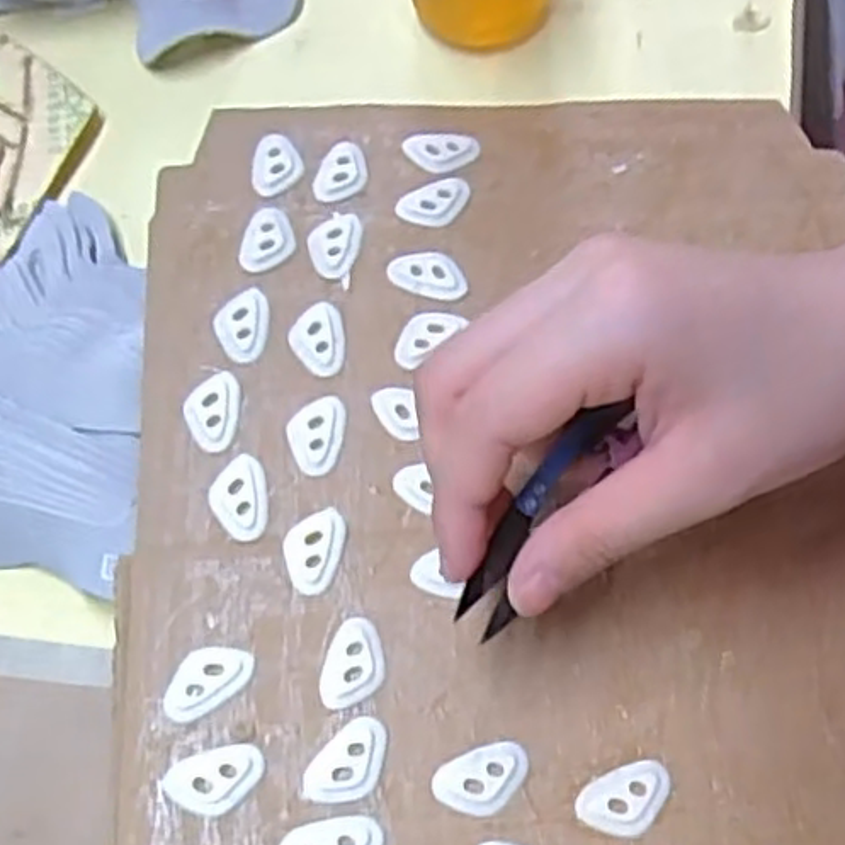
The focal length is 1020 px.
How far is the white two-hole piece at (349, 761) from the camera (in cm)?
27.1
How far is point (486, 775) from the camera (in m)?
0.27
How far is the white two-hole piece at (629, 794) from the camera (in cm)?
27.0
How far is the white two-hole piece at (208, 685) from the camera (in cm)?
27.7
